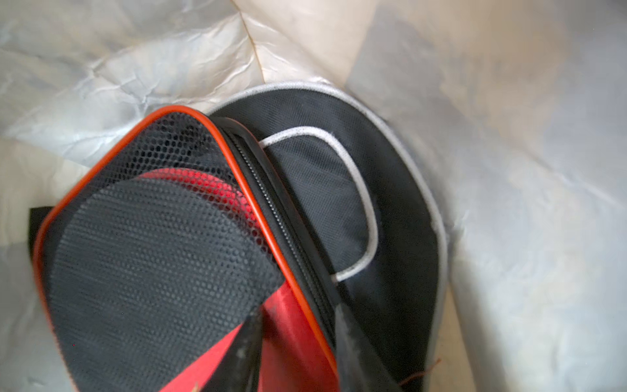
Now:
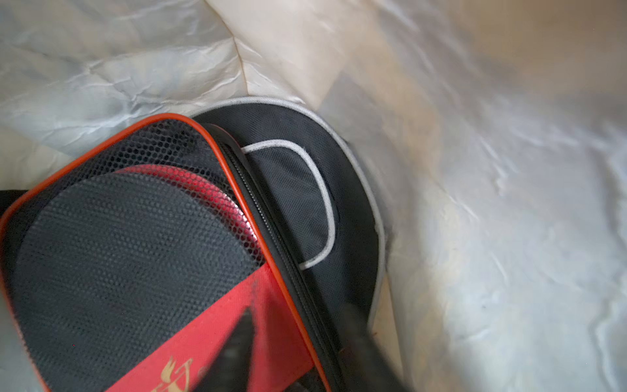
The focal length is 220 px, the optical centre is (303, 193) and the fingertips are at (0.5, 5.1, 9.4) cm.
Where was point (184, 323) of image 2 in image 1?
[207, 345]
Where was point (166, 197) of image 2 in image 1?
[181, 203]
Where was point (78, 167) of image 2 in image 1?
[95, 176]
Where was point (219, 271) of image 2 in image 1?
[242, 285]
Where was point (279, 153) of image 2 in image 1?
[302, 142]
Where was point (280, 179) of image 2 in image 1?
[305, 174]
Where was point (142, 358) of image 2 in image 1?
[167, 381]
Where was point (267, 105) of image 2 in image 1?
[286, 90]
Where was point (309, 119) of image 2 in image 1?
[336, 99]
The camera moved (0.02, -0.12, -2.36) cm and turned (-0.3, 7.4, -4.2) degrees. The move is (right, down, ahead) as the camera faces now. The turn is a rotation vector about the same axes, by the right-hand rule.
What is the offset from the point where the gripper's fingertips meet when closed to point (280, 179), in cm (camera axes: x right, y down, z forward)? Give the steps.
Match in image 1: (305, 174)
Lens distortion: small
With the camera's turn undone = (305, 174) rotated by (0.3, -7.4, 4.2) degrees = (278, 172)
Disparity in y = 172 − 179 = -7 px, too small to triangulate
Depth by eye ≈ 14.9 cm
Right of the camera = (x − centre x) × depth ÷ focal length = (280 − 303) × 14.9 ÷ 220 = -1.6 cm
Down from the camera = (y − centre y) × depth ÷ focal length = (179 − 193) × 14.9 ÷ 220 = -0.9 cm
From the fingertips = (right, down, depth) − fingertips = (-1.6, -0.9, 14.9) − (0.5, 5.1, 9.4) = (-2.1, -6.0, 5.5) cm
Between the fingers? no
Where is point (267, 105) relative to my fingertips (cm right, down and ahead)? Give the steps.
Match in image 1: (286, 90)
Lens distortion: small
With the camera's turn undone = (286, 90) rotated by (0.3, -7.4, 4.2) degrees = (265, 85)
Disparity in y = 85 − 105 = -20 px
Pixels from centre = 85 − 193 = -108 px
Depth = (focal length × move down − pixels from centre × move ahead) ÷ disparity = (220 × (-0.12) − (-108) × (-2.36)) ÷ (-20) = (-26.4 − 254.88) ÷ (-20) = -281.28 ÷ (-20) = 14.1 cm
Right of the camera ≈ -2.3 cm
Down from the camera ≈ -5.3 cm
From the fingertips = (right, down, depth) − fingertips = (-2.3, -5.3, 14.1) − (0.5, 5.1, 9.4) = (-2.8, -10.4, 4.7) cm
Between the fingers? no
